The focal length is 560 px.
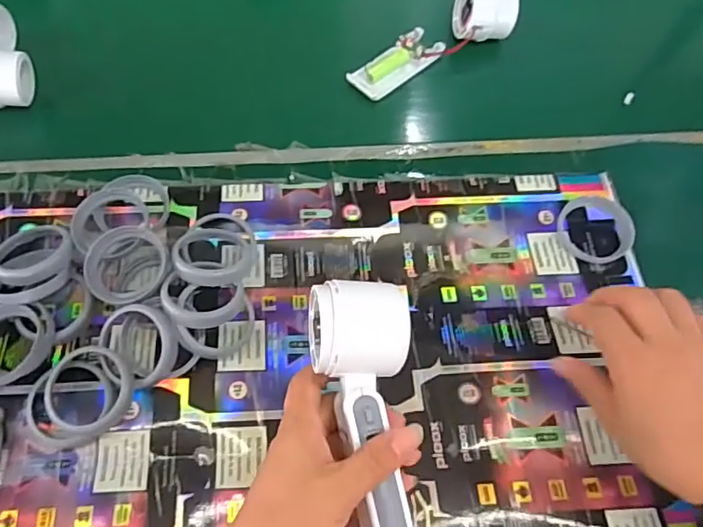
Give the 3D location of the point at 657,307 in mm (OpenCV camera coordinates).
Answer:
(194, 28, 367)

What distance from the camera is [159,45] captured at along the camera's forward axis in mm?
1320

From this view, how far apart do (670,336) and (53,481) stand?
40.3 centimetres

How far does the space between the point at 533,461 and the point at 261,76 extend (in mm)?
1216

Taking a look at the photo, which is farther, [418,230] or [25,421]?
[418,230]

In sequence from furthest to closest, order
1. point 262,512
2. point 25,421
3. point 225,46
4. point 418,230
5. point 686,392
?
point 225,46
point 418,230
point 25,421
point 686,392
point 262,512

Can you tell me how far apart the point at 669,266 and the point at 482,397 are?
20.5 centimetres

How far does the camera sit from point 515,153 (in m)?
0.528

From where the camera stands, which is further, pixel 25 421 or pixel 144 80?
pixel 144 80

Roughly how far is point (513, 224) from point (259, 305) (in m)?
0.226

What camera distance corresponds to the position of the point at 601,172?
1.704 feet

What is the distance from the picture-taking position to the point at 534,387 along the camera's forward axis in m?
0.416

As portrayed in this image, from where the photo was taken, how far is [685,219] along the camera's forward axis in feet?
1.632

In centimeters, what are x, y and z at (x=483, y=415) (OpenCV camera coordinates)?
(9.4, 10.9, 40.4)

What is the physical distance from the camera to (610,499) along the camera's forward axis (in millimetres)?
382

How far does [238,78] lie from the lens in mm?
1401

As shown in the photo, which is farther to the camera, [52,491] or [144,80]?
[144,80]

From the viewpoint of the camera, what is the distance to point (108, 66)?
1.312 metres

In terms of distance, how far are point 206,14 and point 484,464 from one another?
125.3 cm

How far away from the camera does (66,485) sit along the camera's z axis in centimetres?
35.7

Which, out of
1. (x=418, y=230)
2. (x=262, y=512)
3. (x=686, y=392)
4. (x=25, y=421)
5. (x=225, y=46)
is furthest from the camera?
(x=225, y=46)

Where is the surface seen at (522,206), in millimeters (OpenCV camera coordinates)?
(148, -50, 493)

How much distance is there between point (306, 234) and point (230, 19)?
1055 millimetres
